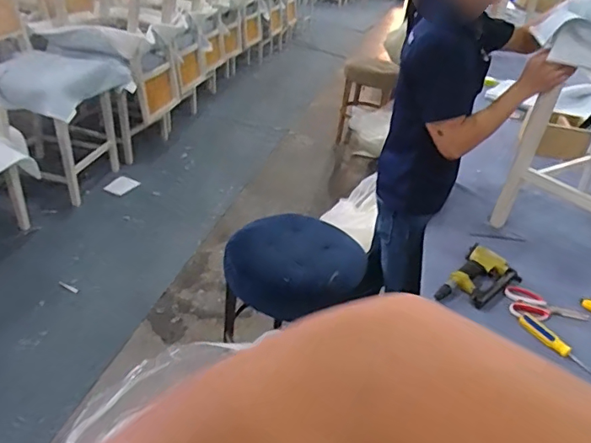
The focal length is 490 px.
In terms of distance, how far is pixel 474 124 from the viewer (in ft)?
4.210

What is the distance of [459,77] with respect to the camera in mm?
1300

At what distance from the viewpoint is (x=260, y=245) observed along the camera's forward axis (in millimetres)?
1631

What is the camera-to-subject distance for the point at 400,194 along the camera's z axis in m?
1.522

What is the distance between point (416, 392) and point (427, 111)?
129.4cm

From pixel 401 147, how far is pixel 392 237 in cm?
29.1

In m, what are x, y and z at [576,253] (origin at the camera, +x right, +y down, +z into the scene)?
(0.807, 0.093, 1.392)

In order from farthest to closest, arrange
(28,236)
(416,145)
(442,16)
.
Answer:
(28,236)
(416,145)
(442,16)

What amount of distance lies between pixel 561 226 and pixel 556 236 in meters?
0.065

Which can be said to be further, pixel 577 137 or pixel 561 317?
pixel 577 137

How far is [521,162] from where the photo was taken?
4.554 ft

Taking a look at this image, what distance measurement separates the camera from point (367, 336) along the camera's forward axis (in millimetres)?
193

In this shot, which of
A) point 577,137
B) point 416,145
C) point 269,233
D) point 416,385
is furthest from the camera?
point 577,137

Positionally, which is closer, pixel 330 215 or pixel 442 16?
pixel 442 16

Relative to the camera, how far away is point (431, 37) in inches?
49.21

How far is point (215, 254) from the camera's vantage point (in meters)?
2.469

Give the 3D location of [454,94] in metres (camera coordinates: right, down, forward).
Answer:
(0.442, -0.351, 1.350)

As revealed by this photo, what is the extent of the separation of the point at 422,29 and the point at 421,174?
416 mm

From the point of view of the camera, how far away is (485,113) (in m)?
1.292

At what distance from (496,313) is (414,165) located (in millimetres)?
524

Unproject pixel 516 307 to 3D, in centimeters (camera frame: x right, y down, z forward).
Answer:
(51.7, 20.2, 113.6)

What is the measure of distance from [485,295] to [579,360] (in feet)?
0.766

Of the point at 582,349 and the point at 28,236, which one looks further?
the point at 28,236
